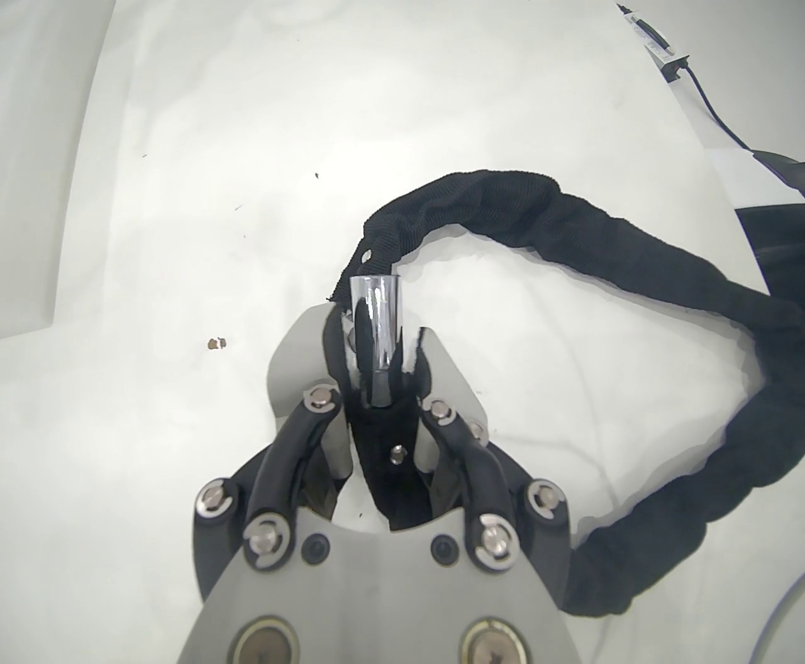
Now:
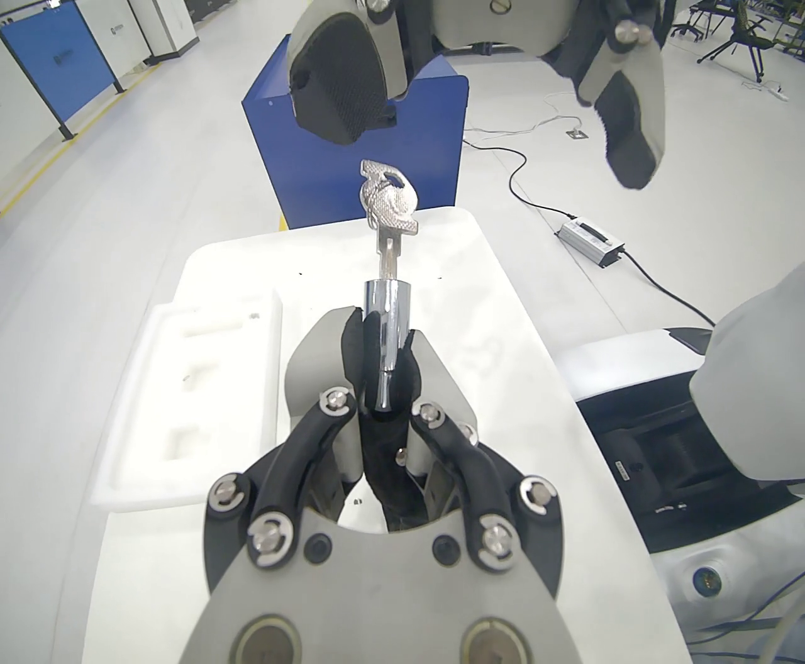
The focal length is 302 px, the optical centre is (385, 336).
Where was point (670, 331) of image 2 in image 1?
[754, 152]
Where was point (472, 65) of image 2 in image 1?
out of view
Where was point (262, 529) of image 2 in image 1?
on the gripper
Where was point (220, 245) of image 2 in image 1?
out of view
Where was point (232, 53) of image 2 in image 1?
out of view
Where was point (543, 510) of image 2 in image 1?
on the gripper
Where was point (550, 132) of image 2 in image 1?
out of view
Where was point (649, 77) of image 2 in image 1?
out of view
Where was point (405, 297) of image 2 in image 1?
moved
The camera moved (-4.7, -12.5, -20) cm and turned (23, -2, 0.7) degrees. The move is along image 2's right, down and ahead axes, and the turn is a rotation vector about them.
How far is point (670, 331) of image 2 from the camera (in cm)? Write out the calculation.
Same point in image 1: (754, 152)
Lens distortion: too large to triangulate
Depth: about 73.6 cm
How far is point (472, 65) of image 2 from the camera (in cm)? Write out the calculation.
Same point in image 1: out of view, so can't triangulate
Depth: about 301.7 cm
